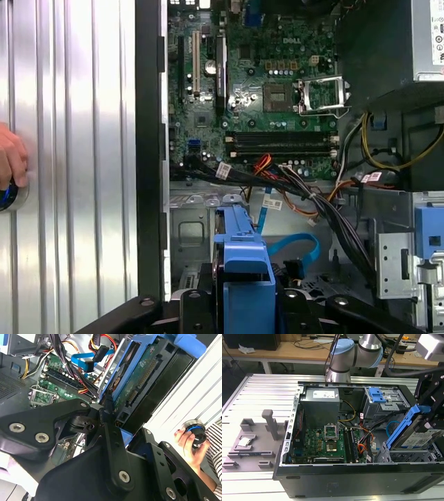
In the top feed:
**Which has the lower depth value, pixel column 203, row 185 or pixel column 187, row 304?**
pixel column 187, row 304

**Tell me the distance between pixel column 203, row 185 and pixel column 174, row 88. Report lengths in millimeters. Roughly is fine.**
about 142 mm

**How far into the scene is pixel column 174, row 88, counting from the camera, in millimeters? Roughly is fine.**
about 388 mm

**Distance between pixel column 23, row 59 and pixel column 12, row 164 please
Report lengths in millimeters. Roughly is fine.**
about 158 mm

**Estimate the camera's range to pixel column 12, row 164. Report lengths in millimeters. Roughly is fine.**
about 358 mm

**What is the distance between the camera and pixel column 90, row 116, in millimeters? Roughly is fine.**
about 398 mm

